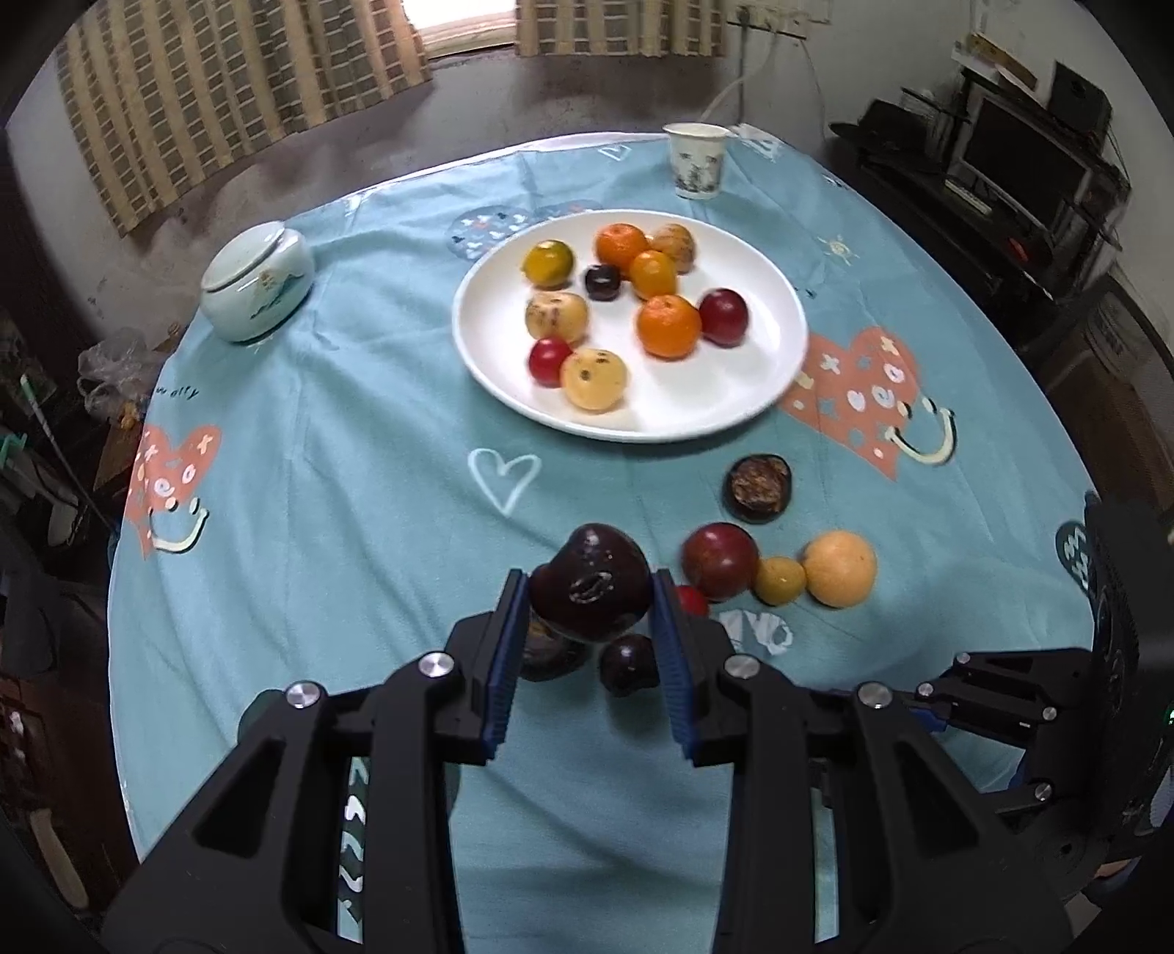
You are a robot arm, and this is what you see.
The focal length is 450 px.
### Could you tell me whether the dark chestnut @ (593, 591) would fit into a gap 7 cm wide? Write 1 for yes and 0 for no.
1

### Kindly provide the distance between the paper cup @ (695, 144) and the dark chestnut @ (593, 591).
It comes to 46.7 cm.

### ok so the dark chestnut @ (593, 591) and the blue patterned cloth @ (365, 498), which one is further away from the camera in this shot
The blue patterned cloth is the more distant one.

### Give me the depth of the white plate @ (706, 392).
I'd say 28.8 cm.

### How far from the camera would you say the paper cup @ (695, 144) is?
It's roughly 37.5 cm from the lens.

